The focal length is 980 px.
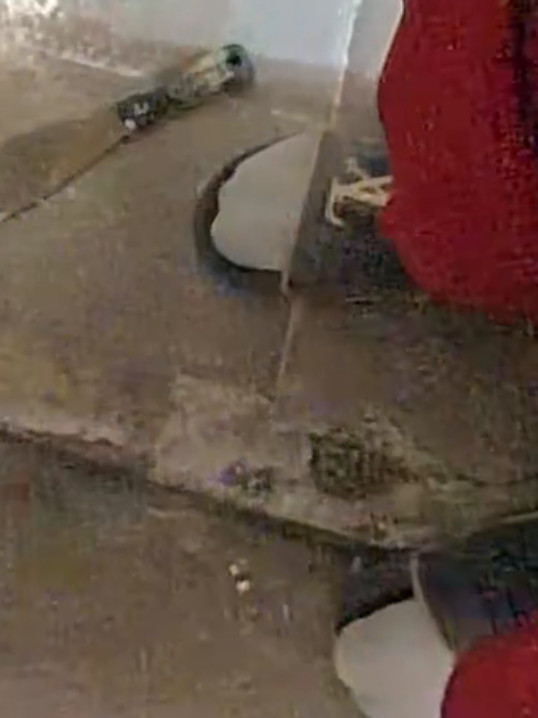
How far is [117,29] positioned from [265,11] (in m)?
0.106

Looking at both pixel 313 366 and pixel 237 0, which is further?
pixel 237 0

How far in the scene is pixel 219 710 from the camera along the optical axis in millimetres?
621

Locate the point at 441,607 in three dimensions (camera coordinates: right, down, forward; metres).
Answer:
(0.096, 0.137, 0.623)

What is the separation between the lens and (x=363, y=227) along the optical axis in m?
0.575

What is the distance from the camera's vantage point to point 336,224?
0.576 meters

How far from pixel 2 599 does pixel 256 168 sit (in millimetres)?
306

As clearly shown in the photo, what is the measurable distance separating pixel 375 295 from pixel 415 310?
24mm

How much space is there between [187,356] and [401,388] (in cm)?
12.7

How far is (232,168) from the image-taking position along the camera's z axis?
60.6cm

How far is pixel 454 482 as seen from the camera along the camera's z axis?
61.0 cm

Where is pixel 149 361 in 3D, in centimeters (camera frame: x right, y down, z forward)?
(-7.2, 0.1, 59.3)

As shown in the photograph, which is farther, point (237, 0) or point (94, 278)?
point (237, 0)

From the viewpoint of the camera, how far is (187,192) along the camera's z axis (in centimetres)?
61.5

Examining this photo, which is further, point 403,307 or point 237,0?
point 237,0

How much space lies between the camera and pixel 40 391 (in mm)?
577

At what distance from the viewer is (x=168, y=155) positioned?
622 millimetres

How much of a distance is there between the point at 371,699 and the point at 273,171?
309 millimetres

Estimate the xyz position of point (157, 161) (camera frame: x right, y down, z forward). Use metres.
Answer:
(-0.071, -0.126, 0.620)

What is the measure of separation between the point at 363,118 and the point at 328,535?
263 mm

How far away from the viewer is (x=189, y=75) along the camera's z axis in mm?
634
